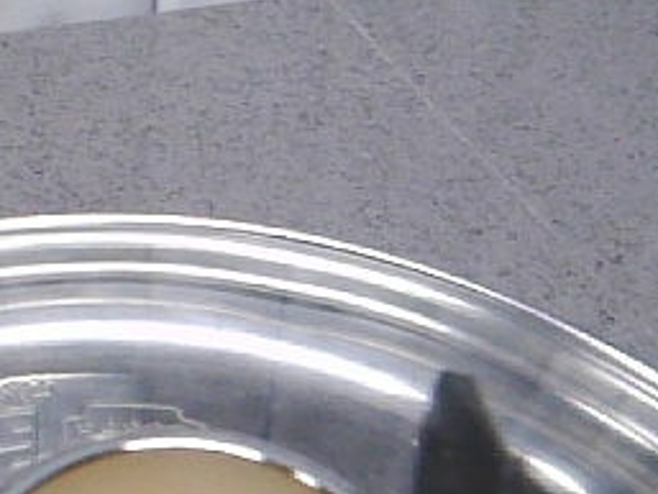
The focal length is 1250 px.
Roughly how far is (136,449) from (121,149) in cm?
37.8

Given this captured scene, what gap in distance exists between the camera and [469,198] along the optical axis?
489 mm

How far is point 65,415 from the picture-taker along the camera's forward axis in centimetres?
21.0

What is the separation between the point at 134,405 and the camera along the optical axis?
21.4 centimetres

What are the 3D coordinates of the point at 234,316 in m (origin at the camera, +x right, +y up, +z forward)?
(-0.016, -0.012, 0.217)

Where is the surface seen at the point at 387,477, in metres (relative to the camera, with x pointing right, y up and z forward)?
(0.010, -0.038, 0.209)

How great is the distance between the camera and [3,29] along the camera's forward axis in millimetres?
535

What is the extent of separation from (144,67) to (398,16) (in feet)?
0.432

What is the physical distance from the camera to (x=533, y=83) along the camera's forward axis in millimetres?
562

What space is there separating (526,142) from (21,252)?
0.343 m

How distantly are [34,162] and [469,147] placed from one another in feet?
0.574

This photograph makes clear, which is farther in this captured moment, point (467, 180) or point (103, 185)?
point (467, 180)

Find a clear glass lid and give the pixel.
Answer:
(152, 290)

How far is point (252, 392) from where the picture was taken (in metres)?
0.215

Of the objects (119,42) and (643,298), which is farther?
(119,42)

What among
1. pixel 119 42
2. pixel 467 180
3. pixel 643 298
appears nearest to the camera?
pixel 643 298

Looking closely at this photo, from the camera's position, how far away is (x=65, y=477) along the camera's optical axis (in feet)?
0.350

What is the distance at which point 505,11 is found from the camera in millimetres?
612
